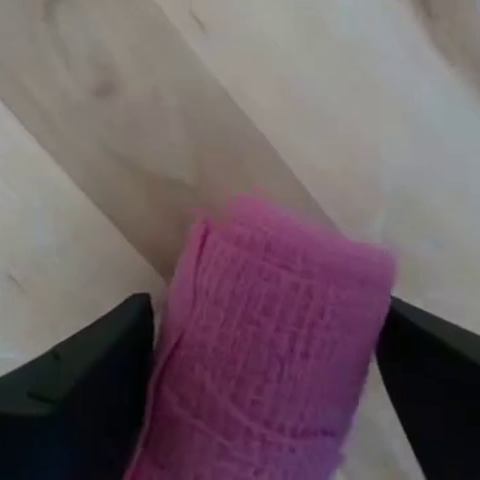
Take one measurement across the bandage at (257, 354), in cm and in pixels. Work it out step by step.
Physical span: about 4.4 cm
Edge pixels: (160, 331), (366, 380)
Apparent span = sqrt((366 - 160)^2 + (380 - 331)^2) = 212 px
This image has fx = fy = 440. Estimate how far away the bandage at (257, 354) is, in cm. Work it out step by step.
Depth = focal length * physical span / apparent span = 440 * 4.4 / 212 = 9.1 cm
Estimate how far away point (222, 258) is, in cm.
8.6
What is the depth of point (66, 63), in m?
0.11
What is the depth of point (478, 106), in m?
0.12
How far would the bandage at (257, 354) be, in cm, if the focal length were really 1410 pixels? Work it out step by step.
Depth = focal length * physical span / apparent span = 1410 * 4.4 / 212 = 29.3 cm
